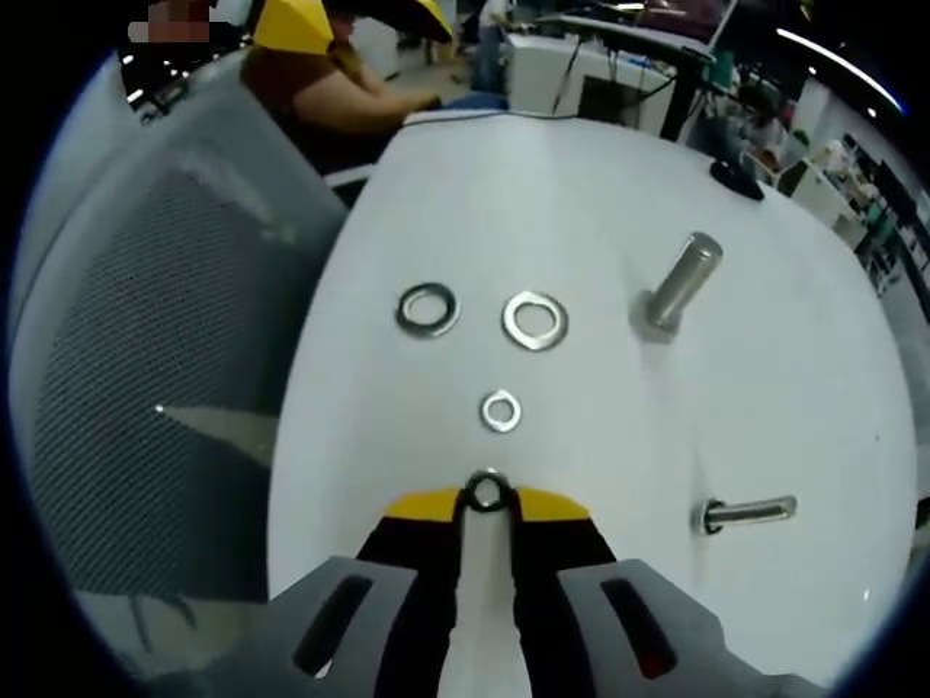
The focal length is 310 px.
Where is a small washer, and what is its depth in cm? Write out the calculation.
Location: (547, 341)
Endpoints: (512, 298), (557, 342)
Apparent span = sqrt((557 - 512)**2 + (342 - 298)**2) = 63 px
Actual span ~ 3.5 cm
Distance = focal length * actual span / apparent span = 310 * 3.5 / 63 = 17.2 cm
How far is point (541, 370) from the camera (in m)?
0.150
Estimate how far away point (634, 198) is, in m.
0.225
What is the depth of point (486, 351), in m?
0.155
